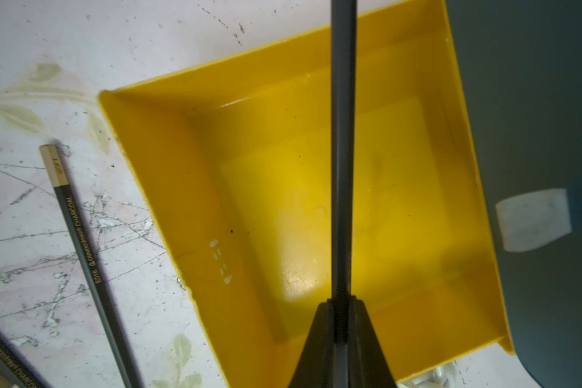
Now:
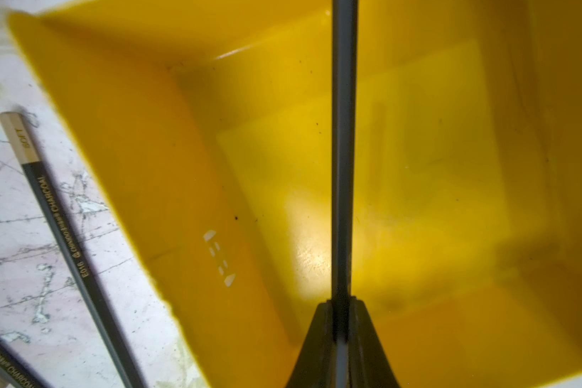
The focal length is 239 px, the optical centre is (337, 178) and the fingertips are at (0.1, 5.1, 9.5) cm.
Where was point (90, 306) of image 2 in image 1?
[100, 309]
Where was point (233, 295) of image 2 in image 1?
[231, 292]
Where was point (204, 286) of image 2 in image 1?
[211, 281]
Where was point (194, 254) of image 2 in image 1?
[204, 256]
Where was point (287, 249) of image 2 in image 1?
[274, 257]
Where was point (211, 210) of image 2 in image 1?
[214, 223]
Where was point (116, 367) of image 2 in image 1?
[118, 366]
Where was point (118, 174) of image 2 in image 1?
[158, 196]
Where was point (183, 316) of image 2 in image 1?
[200, 302]
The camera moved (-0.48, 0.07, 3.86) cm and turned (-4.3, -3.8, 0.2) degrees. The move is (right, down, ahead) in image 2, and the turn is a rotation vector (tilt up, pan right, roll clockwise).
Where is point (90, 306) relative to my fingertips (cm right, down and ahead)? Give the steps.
Match in image 1: (100, 309)
Lens distortion: small
Without the rotation = (100, 309) rotated by (4.3, 3.8, -0.2) degrees = (137, 281)
Shift in x = 137 - 90 = 47 px
Pixels from centre = 137 - 337 = -200 px
Depth = (focal length * move right - pixels from centre * move ahead) / shift = (239 * (-0.48) - (-200) * 3.86) / 47 = (-114.72 - (-772)) / 47 = 657.28 / 47 = 14.0 cm
Right of the camera ≈ -14.5 cm
Down from the camera ≈ 7.0 cm
From the fingertips = (right, down, depth) - fingertips = (-14.5, 7.0, 14.0) - (0.1, 5.1, 9.5) = (-14.6, 1.9, 4.5) cm
Would the fingertips close on that exact spot? no
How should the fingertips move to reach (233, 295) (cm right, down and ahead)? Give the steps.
Match in image 1: (231, 292)
Lens distortion: small
Without the rotation = (231, 292) rotated by (4.3, 3.8, -0.2) degrees = (253, 268)
Shift in y = 268 - 295 = -27 px
Pixels from centre = 268 - 178 = 90 px
Depth = (focal length * move down - pixels from centre * move ahead) / shift = (239 * 0.07 - 90 * 3.86) / (-27) = (16.73 - 347.4) / (-27) = -330.67 / (-27) = 12.2 cm
Right of the camera ≈ -5.3 cm
Down from the camera ≈ 5.6 cm
From the fingertips = (right, down, depth) - fingertips = (-5.3, 5.6, 12.2) - (0.1, 5.1, 9.5) = (-5.4, 0.5, 2.7) cm
Would the fingertips close on that exact spot? no
